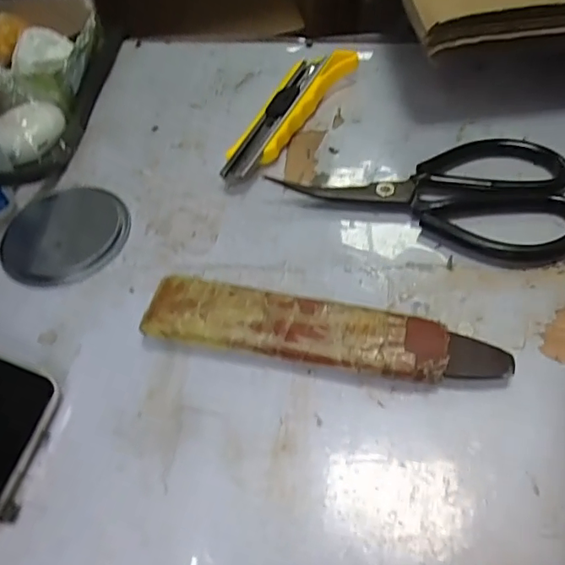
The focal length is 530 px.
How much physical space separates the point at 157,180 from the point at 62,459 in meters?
0.19

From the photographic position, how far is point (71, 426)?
0.891ft

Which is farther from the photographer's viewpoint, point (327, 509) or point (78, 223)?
point (78, 223)

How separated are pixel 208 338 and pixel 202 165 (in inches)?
6.02

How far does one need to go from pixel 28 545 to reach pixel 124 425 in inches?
2.48

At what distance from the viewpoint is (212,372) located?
0.915ft

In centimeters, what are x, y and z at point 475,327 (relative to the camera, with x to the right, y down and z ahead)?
(10.3, 2.4, 28.2)

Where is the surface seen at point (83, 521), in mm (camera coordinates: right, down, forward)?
(-90, 108, 245)

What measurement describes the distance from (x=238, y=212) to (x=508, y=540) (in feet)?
0.77

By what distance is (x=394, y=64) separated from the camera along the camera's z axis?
16.98 inches

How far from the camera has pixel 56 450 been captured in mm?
266

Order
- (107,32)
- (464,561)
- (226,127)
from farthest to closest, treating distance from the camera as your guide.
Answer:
(107,32) > (226,127) > (464,561)

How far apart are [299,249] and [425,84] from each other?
0.20 m

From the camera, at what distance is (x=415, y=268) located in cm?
30.8

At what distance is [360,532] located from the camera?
23.2cm

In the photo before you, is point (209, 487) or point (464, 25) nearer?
point (209, 487)

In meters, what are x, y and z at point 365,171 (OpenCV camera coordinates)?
(0.057, -0.076, 0.361)

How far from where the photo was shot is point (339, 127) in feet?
1.28

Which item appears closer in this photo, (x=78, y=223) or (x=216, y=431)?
(x=216, y=431)

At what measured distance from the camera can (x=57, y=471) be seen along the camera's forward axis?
0.854ft

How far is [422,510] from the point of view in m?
0.23

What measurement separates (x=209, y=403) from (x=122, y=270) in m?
0.11

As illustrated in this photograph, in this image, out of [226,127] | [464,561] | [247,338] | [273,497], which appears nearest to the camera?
[464,561]
